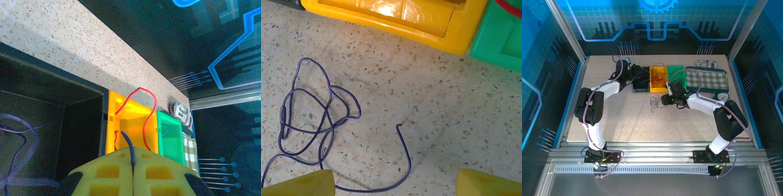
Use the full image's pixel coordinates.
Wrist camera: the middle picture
**Question:** How far does the spot at (312, 94) lie from the point of view of this shot? Round it. Spell it out.
**Answer:** Eighteen centimetres

**Question:** I want to know how far the spot at (324, 190) is from the spot at (282, 144). Round it. Spell it out.
**Answer:** Eleven centimetres

**Question:** Is the spot at (468, 90) less than 8.6 centimetres away from where the picture was taken?
**Answer:** No

**Question:** Could you work out the distance between the spot at (443, 98) and the spot at (410, 22)? Round it. Spell it out.
**Answer:** Six centimetres

**Question:** Which object has the greater depth, the spot at (324, 190) or the spot at (282, 144)?
**Answer:** The spot at (282, 144)

**Question:** From the camera's point of view, which is nearer: the spot at (443, 98) or the spot at (410, 22)?
**Answer:** The spot at (410, 22)

**Question:** What is the depth value of the spot at (467, 59)? Round it. Spell it out.
**Answer:** Sixteen centimetres

